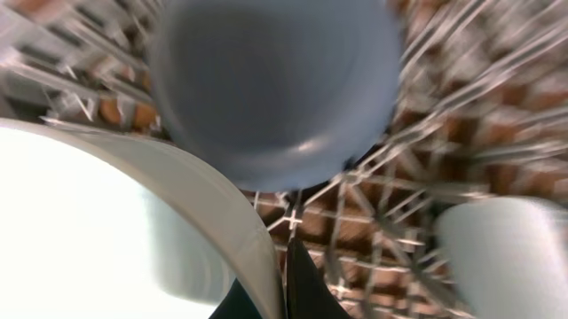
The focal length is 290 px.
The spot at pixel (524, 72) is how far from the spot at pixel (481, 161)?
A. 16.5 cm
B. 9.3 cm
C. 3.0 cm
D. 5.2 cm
B
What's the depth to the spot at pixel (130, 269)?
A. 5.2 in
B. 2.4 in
A
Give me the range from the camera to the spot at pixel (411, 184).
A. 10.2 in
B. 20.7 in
A
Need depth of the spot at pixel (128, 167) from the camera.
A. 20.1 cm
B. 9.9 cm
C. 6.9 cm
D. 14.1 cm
C
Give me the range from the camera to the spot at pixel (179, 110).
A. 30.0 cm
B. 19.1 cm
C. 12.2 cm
B
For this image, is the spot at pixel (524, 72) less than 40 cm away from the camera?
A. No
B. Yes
B
